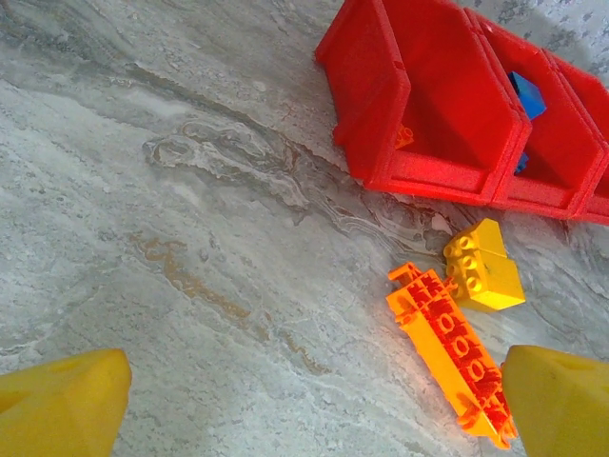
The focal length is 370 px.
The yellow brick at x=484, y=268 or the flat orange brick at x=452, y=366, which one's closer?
flat orange brick
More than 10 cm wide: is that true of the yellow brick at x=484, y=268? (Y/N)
N
